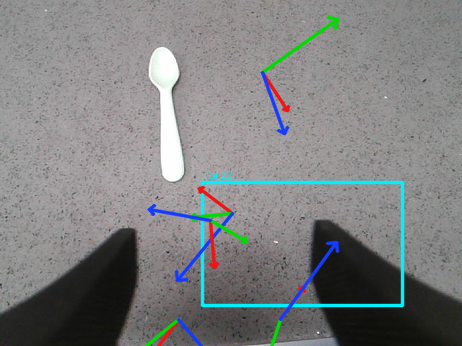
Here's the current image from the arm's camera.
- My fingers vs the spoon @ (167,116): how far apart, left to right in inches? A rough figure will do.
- 2 inches to the left
